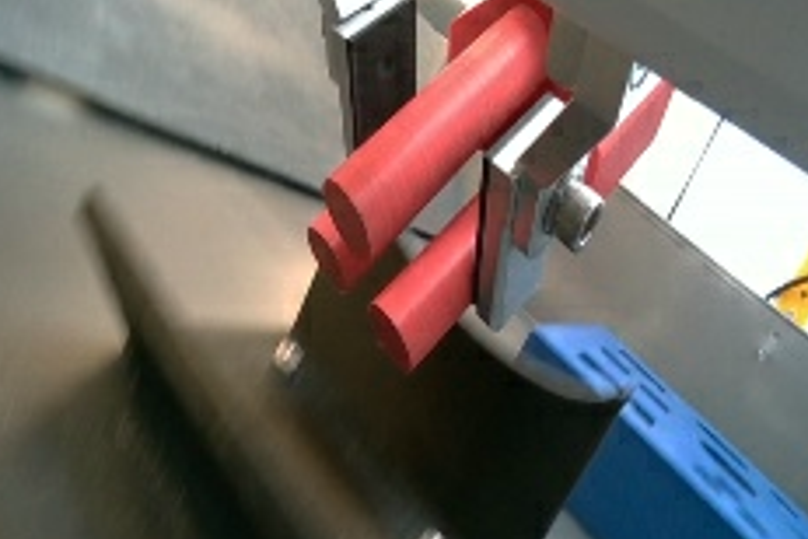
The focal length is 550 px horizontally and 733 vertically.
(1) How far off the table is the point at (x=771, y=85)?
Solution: roughly 121 mm
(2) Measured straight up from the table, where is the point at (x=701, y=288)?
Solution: roughly 119 mm
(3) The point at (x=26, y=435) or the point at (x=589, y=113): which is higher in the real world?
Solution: the point at (x=589, y=113)
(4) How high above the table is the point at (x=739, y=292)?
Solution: roughly 136 mm
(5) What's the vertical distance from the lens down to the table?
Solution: roughly 100 mm
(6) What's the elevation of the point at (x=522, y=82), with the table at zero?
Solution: roughly 111 mm
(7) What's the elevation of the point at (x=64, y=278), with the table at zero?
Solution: roughly 0 mm
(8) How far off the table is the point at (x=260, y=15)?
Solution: roughly 67 mm
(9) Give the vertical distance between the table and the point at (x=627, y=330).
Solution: roughly 52 mm
